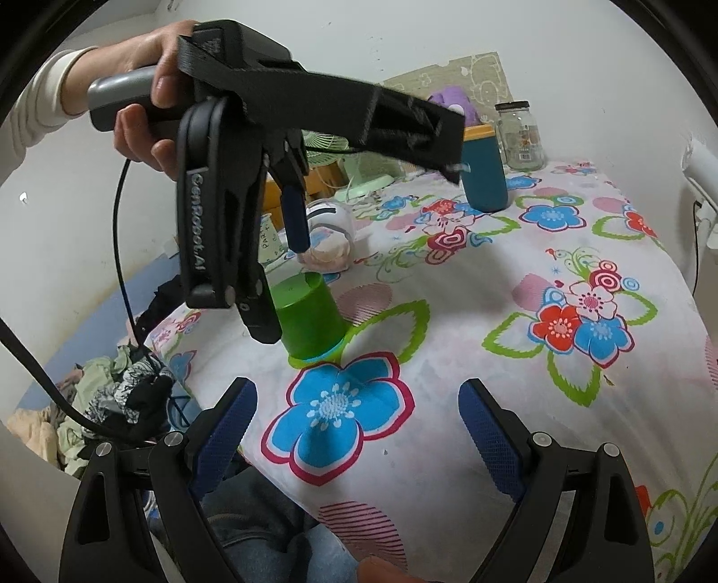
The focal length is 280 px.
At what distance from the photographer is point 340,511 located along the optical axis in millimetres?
98

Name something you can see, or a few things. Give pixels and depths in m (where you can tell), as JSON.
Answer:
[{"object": "purple plush", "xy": [453, 101], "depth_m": 0.477}, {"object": "teal tumbler", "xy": [482, 171], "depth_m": 0.275}, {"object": "glass jar", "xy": [520, 135]}]

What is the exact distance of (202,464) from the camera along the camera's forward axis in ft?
0.201

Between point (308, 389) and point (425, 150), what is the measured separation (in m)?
0.150

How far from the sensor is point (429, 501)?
0.090 m

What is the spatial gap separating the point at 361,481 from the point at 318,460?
0.027m

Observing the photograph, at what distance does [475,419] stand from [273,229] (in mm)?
433

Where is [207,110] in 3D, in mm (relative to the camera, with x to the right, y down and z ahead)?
(-51, -67, 66)

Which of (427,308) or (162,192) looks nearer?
(427,308)

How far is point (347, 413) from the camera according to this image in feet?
0.476

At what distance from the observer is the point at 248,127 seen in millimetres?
85

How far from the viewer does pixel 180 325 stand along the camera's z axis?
37.7cm

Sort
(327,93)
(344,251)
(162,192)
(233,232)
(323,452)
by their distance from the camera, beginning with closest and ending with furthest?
(327,93) < (233,232) < (323,452) < (344,251) < (162,192)

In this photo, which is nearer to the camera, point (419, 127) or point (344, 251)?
point (419, 127)

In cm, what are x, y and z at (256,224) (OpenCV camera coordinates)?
(-4.5, -3.7, 11.3)

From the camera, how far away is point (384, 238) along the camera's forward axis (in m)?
0.342

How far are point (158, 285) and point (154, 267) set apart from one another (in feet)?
0.334

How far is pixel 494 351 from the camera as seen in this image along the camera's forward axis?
0.463 ft
